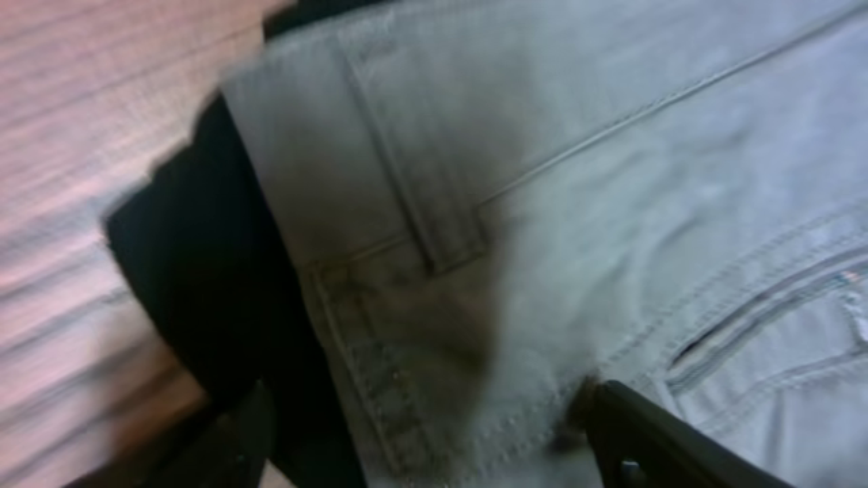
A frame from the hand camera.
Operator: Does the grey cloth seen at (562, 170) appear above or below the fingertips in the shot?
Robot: above
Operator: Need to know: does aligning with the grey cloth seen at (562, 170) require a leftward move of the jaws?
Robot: no
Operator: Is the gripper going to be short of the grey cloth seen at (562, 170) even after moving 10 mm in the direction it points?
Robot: yes
